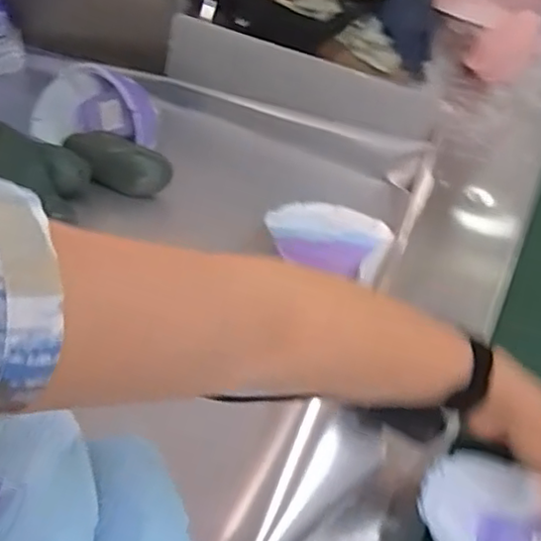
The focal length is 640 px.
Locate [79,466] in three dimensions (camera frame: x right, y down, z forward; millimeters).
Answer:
(-134, 136, 457)

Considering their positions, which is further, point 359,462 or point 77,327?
point 359,462

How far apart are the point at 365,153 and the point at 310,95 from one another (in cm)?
10.2

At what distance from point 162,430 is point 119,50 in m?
0.70

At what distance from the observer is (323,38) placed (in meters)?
0.90

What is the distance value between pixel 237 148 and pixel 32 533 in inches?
21.81

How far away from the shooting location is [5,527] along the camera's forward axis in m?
0.43

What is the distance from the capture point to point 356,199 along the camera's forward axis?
0.81 m

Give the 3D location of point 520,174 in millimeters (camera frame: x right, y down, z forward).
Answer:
(357, -138, 915)

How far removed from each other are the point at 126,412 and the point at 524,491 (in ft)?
1.07

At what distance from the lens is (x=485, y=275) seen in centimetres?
85.7

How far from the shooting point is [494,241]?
0.86 metres

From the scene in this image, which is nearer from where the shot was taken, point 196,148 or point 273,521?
point 273,521

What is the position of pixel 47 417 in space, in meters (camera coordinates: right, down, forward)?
(-0.163, 0.106, 0.473)

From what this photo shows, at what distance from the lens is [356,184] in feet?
2.65

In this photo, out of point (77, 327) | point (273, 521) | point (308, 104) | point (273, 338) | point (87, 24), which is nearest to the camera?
point (77, 327)

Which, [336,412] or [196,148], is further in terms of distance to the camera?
[196,148]

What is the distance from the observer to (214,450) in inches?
19.20

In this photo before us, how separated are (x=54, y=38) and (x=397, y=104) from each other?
580mm

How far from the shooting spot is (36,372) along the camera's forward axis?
251 millimetres

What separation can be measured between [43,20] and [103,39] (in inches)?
4.04

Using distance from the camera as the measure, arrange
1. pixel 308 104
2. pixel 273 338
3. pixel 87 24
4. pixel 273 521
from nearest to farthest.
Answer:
pixel 273 338
pixel 273 521
pixel 308 104
pixel 87 24

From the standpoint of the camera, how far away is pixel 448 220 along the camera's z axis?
2.857 ft
